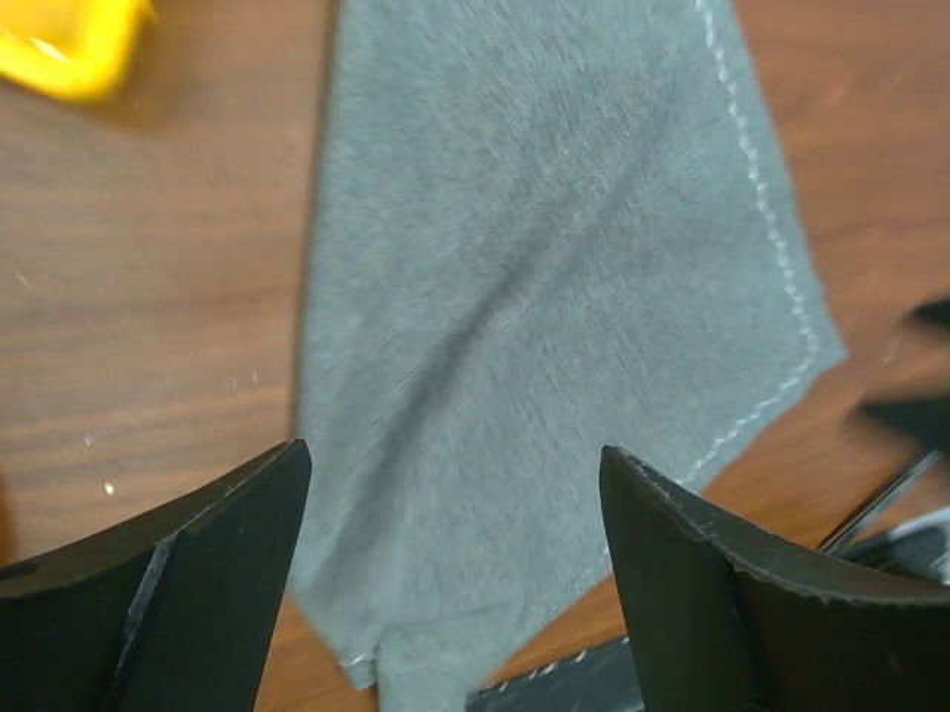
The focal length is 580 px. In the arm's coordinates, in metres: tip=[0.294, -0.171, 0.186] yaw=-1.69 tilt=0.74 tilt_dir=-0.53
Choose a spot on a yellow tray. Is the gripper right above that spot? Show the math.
Yellow tray: at (80, 60)
Spot straight below the gripper: (351, 351)
Offset right in the picture ~ -0.099 m
Offset up in the picture ~ 0.116 m
Picture right, in the arm's axes = (cos(yaw), sin(yaw)) = (cos(-1.69), sin(-1.69)) = (-0.119, -0.993)
Picture up, in the arm's axes = (-sin(yaw), cos(yaw)) = (0.993, -0.119)
Move = offset right * picture right + offset up * picture up = -0.099 * (-0.119, -0.993) + 0.116 * (0.993, -0.119) = (0.127, 0.085) m
New position = tip + move = (0.294, -0.171) + (0.127, 0.085) = (0.421, -0.086) m
Distance to move = sqrt(0.127**2 + 0.085**2) = 0.153 m
Lined up (within 0.02 m)? 0.153 >= 0.02, so no
